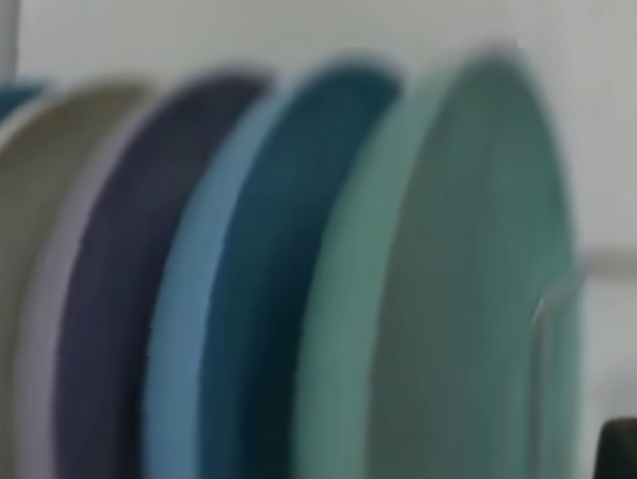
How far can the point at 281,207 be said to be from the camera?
0.277 metres

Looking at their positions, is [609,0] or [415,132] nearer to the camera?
[415,132]

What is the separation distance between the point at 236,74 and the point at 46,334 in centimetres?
10.4

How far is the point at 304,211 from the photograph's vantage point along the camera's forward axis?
0.283m

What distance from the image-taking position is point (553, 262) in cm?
36.3

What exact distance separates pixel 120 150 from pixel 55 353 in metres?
0.061

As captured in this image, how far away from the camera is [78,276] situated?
0.265 metres

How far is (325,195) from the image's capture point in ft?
0.951

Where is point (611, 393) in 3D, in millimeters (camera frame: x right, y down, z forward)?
(106, 56, 391)

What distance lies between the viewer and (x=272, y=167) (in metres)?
0.278

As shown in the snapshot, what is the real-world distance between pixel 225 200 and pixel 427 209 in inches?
1.97

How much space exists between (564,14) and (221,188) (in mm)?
192

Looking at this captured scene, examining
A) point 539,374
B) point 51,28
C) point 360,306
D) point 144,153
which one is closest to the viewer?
point 360,306

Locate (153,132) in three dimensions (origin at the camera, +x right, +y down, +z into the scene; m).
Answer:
(-0.046, -0.030, 0.297)

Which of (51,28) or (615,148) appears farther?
(51,28)

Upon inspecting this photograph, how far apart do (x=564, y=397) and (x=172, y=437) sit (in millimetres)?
173

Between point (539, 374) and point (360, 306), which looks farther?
point (539, 374)

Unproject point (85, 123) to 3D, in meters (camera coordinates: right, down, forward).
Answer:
(-0.068, -0.034, 0.315)

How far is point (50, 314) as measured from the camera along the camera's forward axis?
0.261 metres

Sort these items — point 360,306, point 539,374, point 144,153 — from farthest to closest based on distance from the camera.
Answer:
point 539,374 > point 144,153 > point 360,306

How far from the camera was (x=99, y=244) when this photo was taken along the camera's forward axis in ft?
0.890

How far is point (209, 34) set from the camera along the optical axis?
457 millimetres

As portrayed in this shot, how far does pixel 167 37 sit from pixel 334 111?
0.611 feet
